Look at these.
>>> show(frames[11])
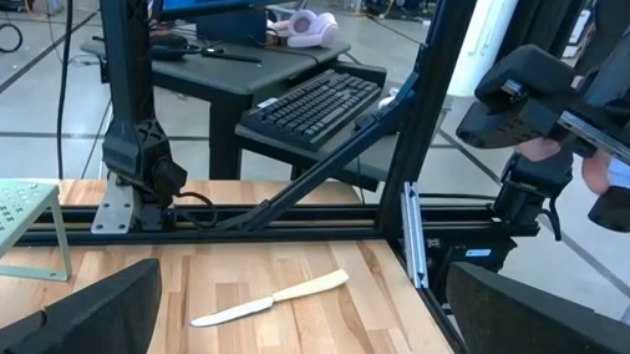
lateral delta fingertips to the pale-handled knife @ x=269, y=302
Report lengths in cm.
Left 1.2 centimeters
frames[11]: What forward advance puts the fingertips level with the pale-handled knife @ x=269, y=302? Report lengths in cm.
Approx. 33.6 centimeters
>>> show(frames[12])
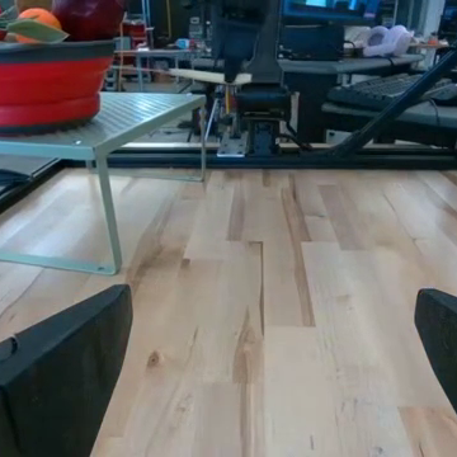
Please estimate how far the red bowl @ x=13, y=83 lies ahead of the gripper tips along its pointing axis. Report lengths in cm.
Approx. 31.5 centimeters
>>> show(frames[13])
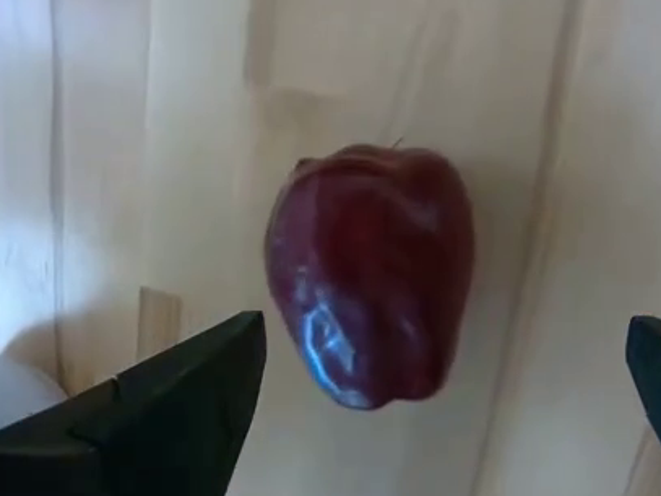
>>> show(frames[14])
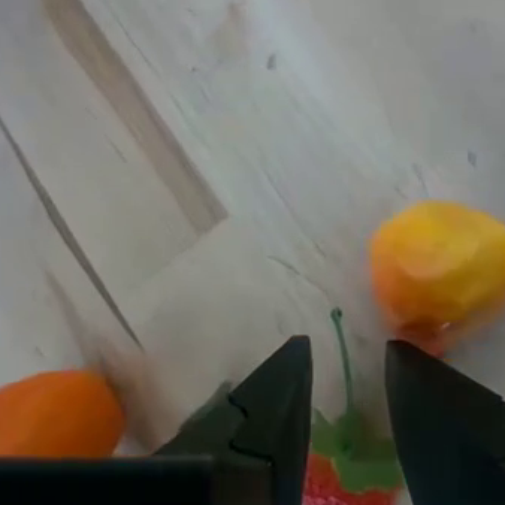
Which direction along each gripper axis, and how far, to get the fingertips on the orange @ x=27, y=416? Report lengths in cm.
Left 7.4 centimeters, then down 1.3 centimeters, then back 0.4 centimeters
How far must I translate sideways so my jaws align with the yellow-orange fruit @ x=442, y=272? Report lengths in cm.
Right 1.6 centimeters
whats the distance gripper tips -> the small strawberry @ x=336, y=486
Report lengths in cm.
Approx. 3.1 centimeters
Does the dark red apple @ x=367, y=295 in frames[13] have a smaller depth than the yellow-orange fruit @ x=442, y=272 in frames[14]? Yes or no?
No
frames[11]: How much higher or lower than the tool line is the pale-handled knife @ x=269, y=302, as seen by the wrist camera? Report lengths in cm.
Down 22.8 centimeters
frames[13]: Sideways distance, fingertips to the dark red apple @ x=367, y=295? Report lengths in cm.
Left 1.9 centimeters
